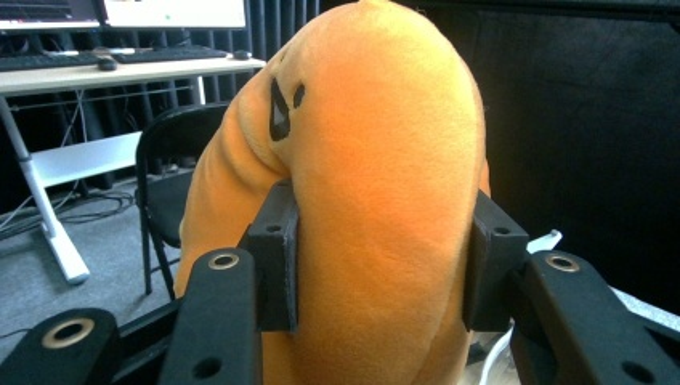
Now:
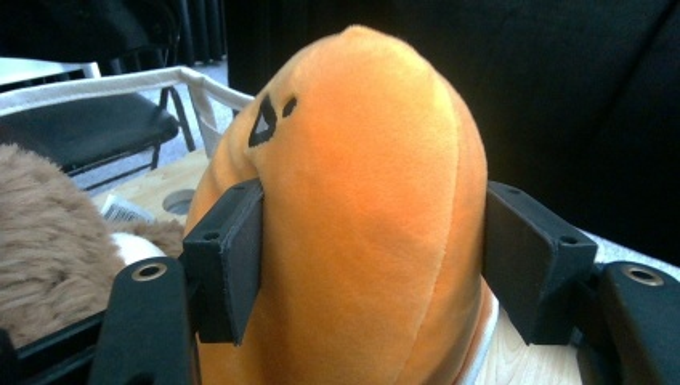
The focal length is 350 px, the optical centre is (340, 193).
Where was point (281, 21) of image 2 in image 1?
hidden
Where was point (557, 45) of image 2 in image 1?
[637, 131]
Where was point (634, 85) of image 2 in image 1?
out of view
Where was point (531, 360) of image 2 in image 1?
out of view
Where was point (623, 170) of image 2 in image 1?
out of view
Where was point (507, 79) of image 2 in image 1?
[585, 161]
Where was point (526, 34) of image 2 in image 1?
[603, 121]
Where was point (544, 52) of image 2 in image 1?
[623, 137]
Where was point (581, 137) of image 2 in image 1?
[676, 220]
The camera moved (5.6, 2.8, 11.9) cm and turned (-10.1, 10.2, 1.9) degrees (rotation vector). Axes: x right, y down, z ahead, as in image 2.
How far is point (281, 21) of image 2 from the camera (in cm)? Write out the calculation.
In image 1: hidden, so can't triangulate
Depth ≈ 134.0 cm
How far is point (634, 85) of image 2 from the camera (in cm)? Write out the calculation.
In image 1: out of view, so can't triangulate
Depth ≈ 93.4 cm
